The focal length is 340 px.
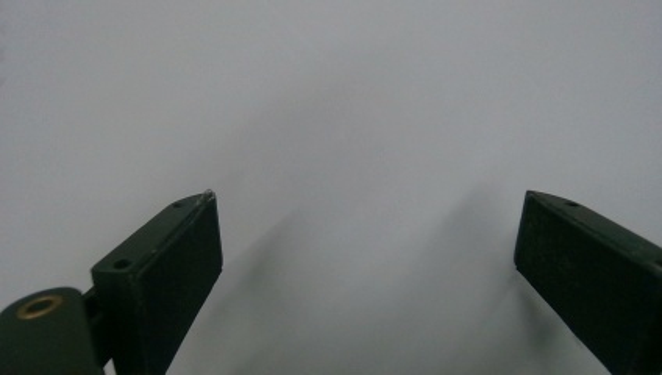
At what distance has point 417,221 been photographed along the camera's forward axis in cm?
11.3

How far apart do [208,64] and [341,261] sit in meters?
0.111

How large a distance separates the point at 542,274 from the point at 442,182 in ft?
0.148

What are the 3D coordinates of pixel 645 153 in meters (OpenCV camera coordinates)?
(0.104, -0.011, 0.111)

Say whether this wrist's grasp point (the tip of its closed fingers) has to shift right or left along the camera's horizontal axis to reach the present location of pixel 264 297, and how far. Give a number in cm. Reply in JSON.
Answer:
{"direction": "left", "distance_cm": 3.1}

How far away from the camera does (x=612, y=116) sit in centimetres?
11.8

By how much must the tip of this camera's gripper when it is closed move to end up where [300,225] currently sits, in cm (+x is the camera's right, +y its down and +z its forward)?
(-2.0, 0.6, 0.4)

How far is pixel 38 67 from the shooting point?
0.173 metres

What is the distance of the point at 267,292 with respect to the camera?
0.110m

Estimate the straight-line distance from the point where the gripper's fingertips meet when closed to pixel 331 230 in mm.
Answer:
12

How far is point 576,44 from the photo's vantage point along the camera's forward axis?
133 millimetres

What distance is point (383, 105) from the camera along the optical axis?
13.4cm

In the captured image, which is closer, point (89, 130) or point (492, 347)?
point (492, 347)

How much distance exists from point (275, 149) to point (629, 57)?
5.47 inches

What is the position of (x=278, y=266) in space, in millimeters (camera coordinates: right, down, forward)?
(-18, 26, 113)

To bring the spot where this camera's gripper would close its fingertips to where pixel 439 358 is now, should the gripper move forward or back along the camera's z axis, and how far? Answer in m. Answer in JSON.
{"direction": "back", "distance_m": 0.018}

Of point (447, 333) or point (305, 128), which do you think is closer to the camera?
point (447, 333)

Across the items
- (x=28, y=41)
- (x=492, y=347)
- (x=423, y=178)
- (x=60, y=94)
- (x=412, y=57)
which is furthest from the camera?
(x=28, y=41)

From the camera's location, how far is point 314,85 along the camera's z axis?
143 millimetres

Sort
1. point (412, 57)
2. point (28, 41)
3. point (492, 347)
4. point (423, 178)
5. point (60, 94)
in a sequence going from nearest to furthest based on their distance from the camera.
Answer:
point (492, 347)
point (423, 178)
point (412, 57)
point (60, 94)
point (28, 41)

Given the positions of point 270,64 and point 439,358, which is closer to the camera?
point 439,358

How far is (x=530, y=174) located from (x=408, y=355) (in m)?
0.071

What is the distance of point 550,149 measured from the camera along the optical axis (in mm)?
116

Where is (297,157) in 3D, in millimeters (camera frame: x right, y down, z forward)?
(-13, -12, 129)

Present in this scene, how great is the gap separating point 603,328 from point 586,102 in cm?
9.2

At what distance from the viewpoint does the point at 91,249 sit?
4.93 inches

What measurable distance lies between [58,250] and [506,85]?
18.2 cm
